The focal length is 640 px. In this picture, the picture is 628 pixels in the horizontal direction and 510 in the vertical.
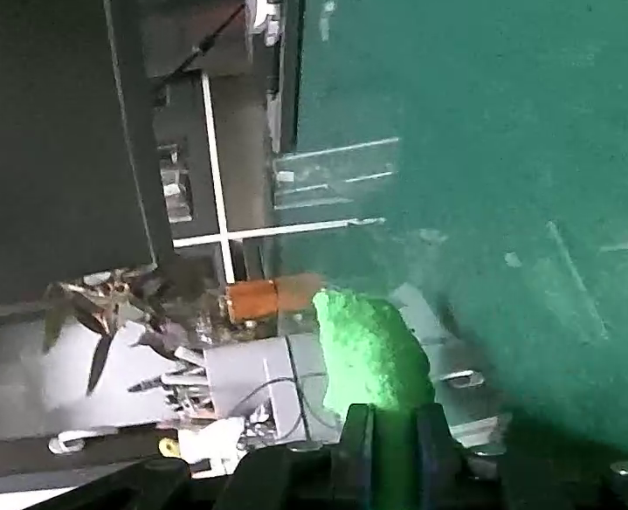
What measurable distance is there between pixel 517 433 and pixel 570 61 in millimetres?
105

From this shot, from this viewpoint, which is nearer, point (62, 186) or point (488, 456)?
point (488, 456)

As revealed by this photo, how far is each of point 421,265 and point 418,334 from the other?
1.18 inches

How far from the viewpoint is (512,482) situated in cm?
8.4

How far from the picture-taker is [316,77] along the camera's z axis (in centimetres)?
35.8

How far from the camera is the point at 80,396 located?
1.429 metres

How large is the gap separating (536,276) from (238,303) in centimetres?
64.2

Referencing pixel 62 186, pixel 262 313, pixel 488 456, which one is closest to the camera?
pixel 488 456

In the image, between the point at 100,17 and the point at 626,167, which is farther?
the point at 100,17

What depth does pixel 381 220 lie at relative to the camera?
0.277 meters

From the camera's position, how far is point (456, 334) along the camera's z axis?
211 mm

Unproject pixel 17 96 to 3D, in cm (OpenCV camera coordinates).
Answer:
(-23.2, -12.2, 45.8)

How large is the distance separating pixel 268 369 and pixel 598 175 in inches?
24.16

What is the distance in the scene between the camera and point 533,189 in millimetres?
148

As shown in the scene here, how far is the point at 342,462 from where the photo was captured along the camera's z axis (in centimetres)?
9.9

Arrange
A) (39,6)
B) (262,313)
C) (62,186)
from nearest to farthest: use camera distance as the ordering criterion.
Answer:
1. (39,6)
2. (62,186)
3. (262,313)

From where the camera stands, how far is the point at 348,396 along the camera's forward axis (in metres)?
0.159

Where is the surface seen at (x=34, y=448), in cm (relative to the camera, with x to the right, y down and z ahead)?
(-61.4, 40.9, 127.5)

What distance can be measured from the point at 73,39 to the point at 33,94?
0.058 metres

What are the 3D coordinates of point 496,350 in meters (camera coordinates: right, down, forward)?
(0.052, 0.028, 0.182)

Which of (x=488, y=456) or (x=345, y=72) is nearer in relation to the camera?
(x=488, y=456)

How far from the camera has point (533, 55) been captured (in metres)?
0.137

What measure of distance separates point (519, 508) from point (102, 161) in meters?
0.518
